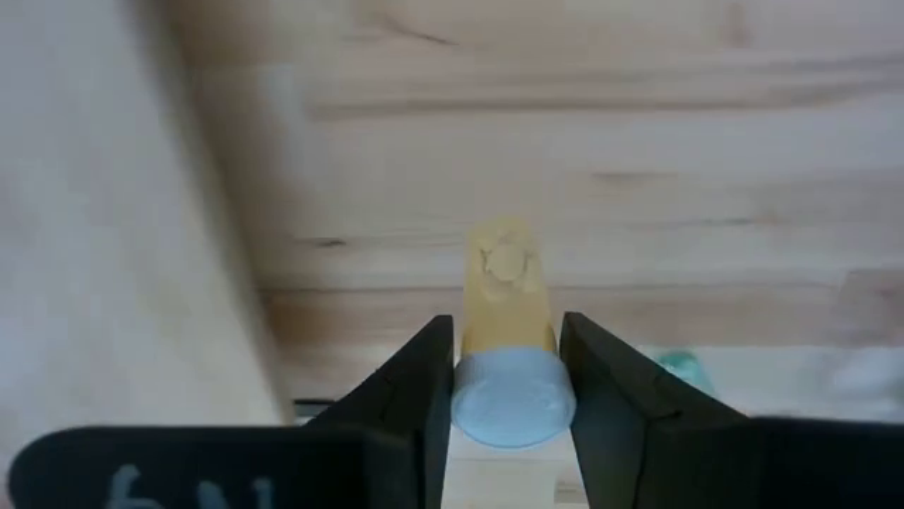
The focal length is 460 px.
Right now, the small yellow bottle seen at (503, 306) is 8 millimeters from the gripper tips.
